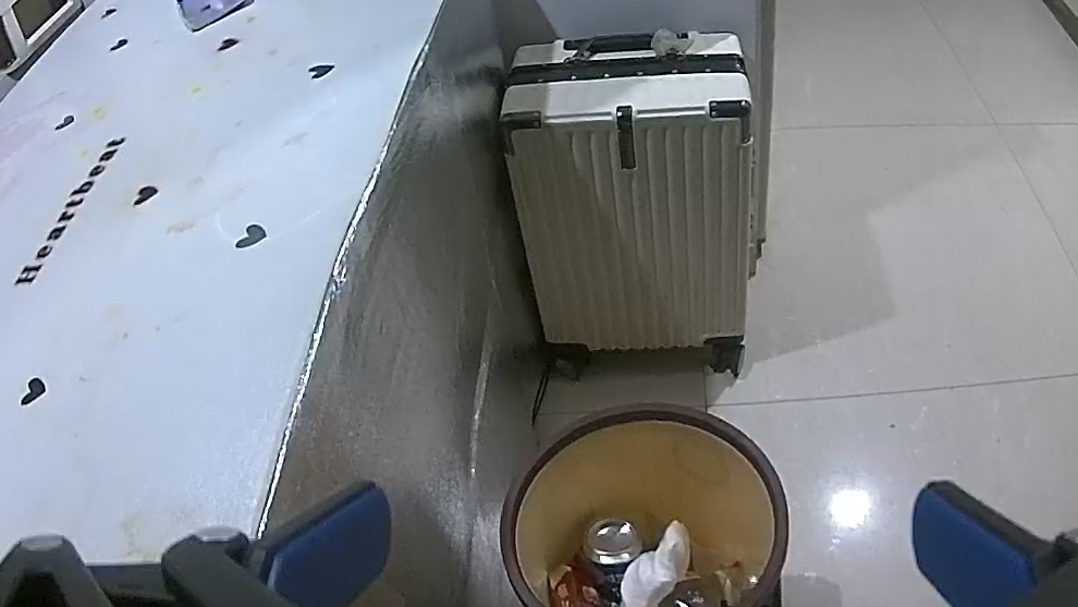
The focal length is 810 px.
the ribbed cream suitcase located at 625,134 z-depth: 107 centimetres
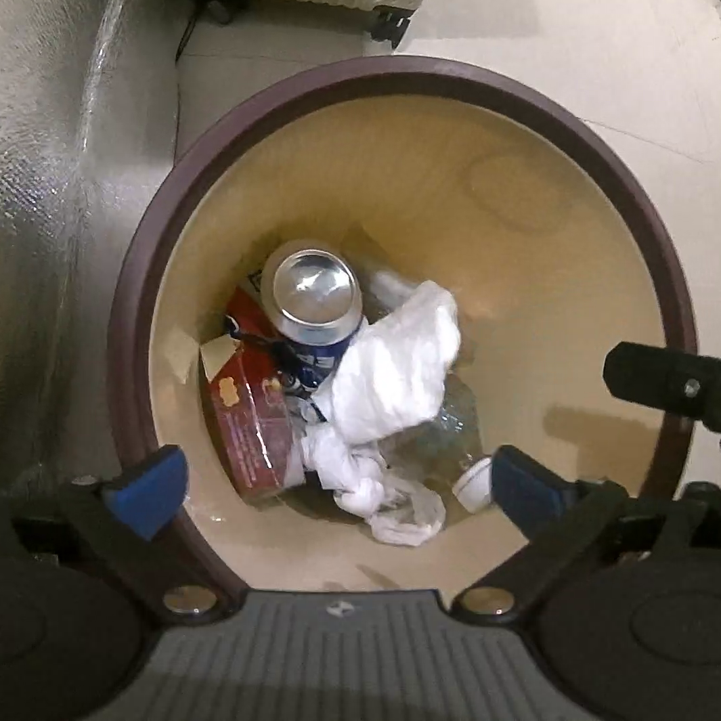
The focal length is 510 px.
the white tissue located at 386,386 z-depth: 26 centimetres
